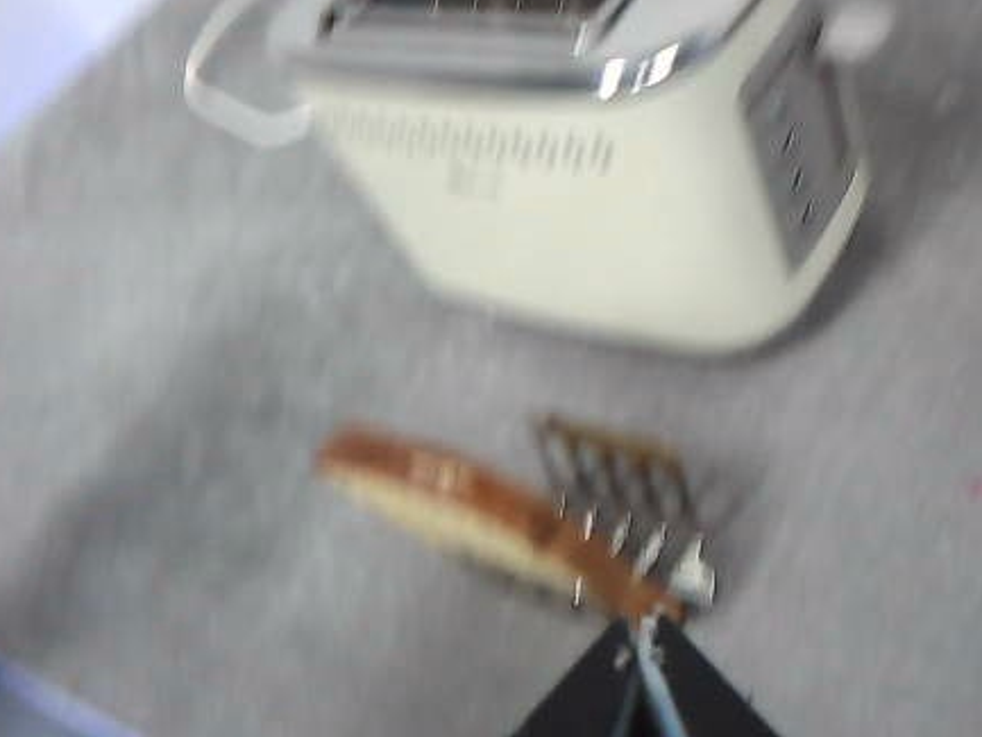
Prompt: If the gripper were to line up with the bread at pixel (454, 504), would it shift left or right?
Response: Left.

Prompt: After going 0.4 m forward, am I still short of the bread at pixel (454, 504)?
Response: No.

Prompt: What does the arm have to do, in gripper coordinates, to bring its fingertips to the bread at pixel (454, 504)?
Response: 0.062 m to the left, then 0.067 m down, then 0.202 m forward.

